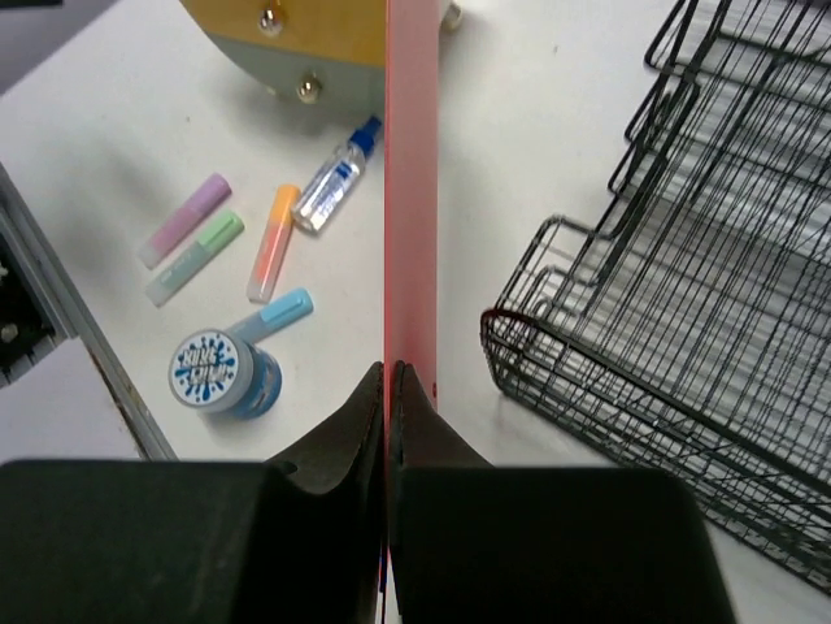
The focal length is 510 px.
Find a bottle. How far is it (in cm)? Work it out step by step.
Position in the image: (335, 178)
Endpoints: (299, 227), (379, 121)
Apparent size = √((379 - 299)² + (227 - 121)²) = 133 px
Physical size ≈ 13.1 cm
Depth = focal length · physical size / apparent size = 510 · 13.1 / 133 = 50.2 cm
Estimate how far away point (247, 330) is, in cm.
46.4
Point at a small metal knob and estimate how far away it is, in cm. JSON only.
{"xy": [309, 87], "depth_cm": 46.8}
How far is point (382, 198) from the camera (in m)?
0.492
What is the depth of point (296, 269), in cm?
48.7
